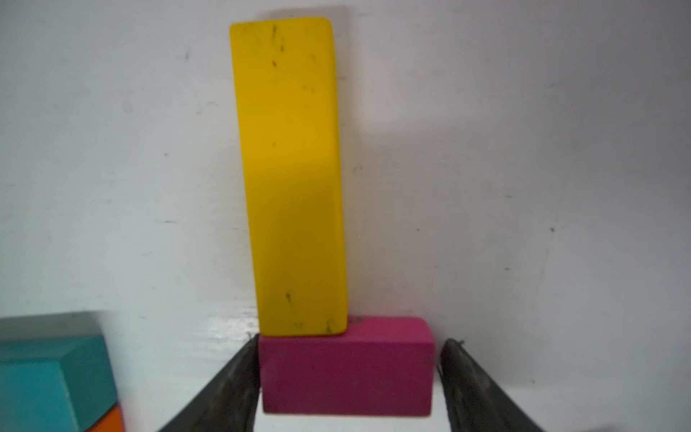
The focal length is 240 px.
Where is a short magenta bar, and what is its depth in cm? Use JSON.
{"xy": [347, 368], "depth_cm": 8.5}
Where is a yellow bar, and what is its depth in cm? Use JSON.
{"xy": [292, 176], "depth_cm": 7.7}
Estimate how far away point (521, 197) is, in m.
0.091
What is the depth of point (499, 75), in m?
0.086
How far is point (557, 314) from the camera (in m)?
0.096
